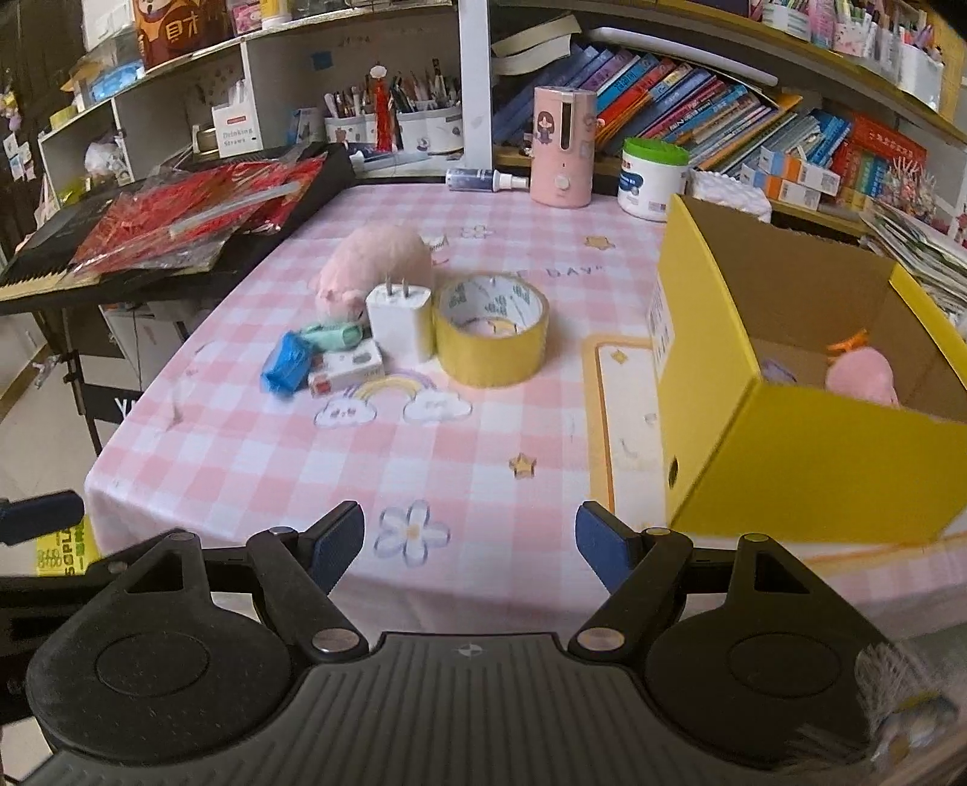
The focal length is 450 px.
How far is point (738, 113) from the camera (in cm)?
52.4
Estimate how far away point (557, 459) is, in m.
0.272
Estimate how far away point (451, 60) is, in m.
0.700
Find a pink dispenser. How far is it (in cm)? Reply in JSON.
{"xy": [562, 146], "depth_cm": 49.8}
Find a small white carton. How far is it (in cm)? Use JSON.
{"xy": [348, 366], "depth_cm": 31.6}
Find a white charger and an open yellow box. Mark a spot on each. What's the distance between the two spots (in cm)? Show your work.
White charger: pixel (399, 321), depth ≈ 31.5 cm
Open yellow box: pixel (816, 436), depth ≈ 15.5 cm
Difference in the image plane ≈ 21.4 cm
Depth difference = 31.5 - 15.5 = 16.0 cm
Straight-line distance = √(difference in the image plane² + depth difference²) = √(21.4² + 16.0²) = 26.7 cm
